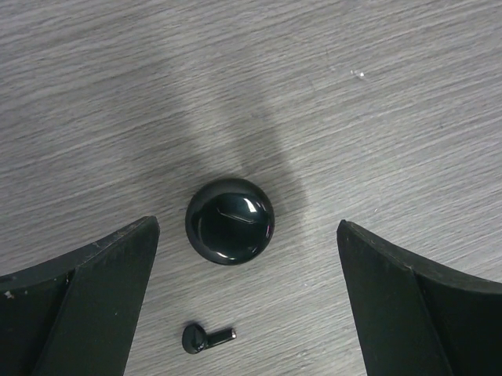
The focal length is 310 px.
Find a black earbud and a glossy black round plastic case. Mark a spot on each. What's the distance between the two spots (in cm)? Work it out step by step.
Black earbud: at (196, 340), depth ≈ 18.2 cm
Glossy black round plastic case: at (230, 219), depth ≈ 16.0 cm
Difference in the image plane ≈ 7.8 cm
Depth difference = 18.2 − 16.0 = 2.2 cm
Straight-line distance = √(difference in the image plane² + depth difference²) = √(7.8² + 2.2²) = 8.1 cm
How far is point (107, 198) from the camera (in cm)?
16.9
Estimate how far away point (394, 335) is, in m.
0.09
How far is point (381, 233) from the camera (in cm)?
19.6
